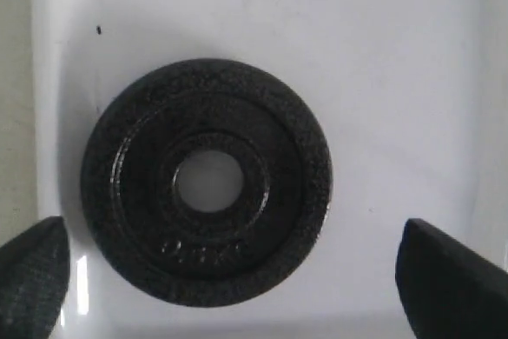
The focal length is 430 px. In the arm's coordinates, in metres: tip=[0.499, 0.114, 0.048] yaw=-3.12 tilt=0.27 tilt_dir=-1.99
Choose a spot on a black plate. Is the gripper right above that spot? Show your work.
Black plate: at (207, 182)
Spot straight below the gripper: (225, 207)
Error right in the picture: about -0.007 m
Error up in the picture: about 0.007 m
Picture right, in the arm's axes = (cos(yaw), sin(yaw)) = (cos(-3.12), sin(-3.12)) = (-1.000, -0.022)
Picture up, in the arm's axes = (-sin(yaw), cos(yaw)) = (0.022, -1.000)
Move = error right * picture right + error up * picture up = -0.007 * (-1.000, -0.022) + 0.007 * (0.022, -1.000) = (0.007, -0.007) m
Goal = tip + move = (0.499, 0.114) + (0.007, -0.007) = (0.506, 0.107) m
Length of the move = sqrt(0.007^2 + (-0.007)^2) = 0.010 m
Lined up (within 0.02 m)? 0.010 < 0.02, so yes
